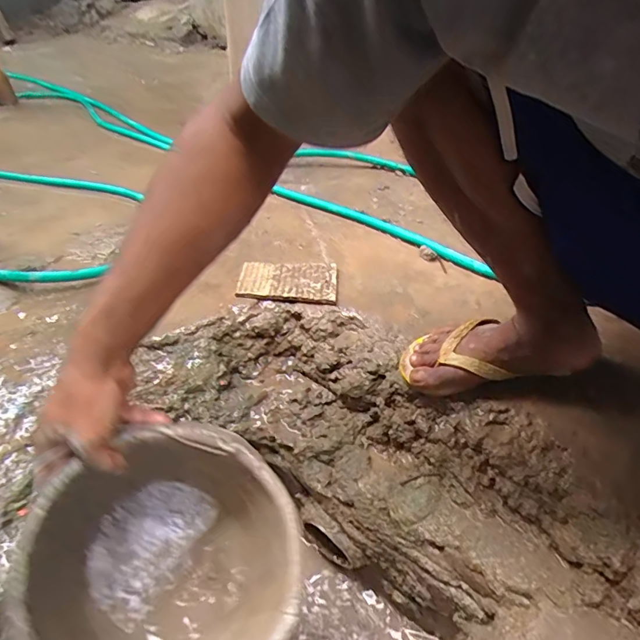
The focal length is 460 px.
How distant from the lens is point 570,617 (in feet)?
1.418

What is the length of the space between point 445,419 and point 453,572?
6.66 inches

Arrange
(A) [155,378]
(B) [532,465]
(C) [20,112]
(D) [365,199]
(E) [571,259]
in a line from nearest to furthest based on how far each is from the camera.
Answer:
(E) [571,259], (B) [532,465], (A) [155,378], (D) [365,199], (C) [20,112]

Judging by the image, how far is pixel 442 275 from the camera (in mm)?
778

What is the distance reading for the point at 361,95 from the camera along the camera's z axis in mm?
280

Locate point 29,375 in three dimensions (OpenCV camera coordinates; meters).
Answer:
(-0.385, 0.074, 0.607)

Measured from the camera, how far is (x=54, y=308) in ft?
2.335

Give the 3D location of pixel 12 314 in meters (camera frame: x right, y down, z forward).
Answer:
(-0.463, -0.008, 0.691)

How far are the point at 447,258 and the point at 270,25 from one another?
1.855 ft

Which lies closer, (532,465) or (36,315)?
(532,465)

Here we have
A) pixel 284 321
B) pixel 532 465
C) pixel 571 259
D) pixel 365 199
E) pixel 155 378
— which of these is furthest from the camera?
pixel 365 199

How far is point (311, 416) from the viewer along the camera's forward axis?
0.666m

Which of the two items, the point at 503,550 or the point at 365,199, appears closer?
the point at 503,550

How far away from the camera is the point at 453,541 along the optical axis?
0.505 m

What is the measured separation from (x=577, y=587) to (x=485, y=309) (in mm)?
371

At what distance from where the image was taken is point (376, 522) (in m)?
0.560

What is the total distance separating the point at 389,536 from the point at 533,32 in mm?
517

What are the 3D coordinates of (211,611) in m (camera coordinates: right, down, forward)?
(-0.113, 0.302, 0.475)

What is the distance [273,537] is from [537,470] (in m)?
0.292

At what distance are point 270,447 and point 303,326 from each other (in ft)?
0.614

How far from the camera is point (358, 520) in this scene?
0.580 meters

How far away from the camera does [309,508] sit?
64.9 centimetres

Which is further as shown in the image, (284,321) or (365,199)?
(365,199)
